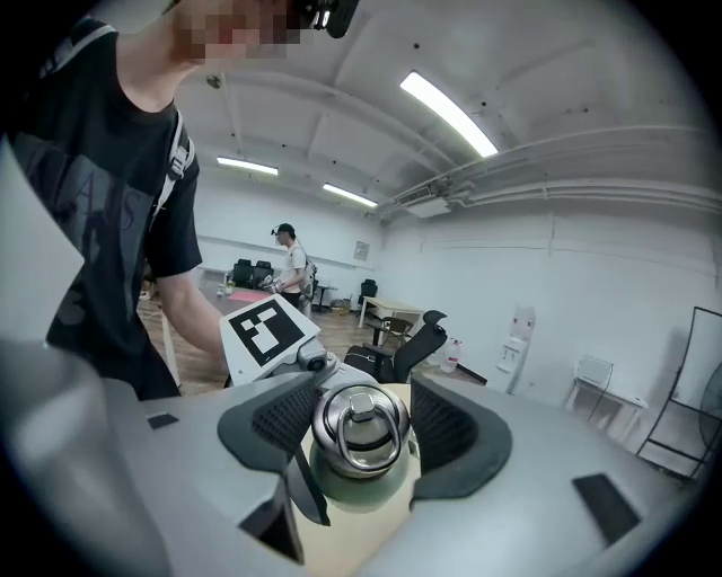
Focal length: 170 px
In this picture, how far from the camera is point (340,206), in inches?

The camera is 179.0 in from point (340,206).

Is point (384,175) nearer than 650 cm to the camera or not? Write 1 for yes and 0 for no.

1

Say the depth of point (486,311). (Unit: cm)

The camera is 227.7 cm from point (486,311).

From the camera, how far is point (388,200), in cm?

It's about 344.6 cm away.

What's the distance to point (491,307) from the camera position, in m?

2.224 m, roughly.

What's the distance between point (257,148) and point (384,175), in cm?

~279.4 cm

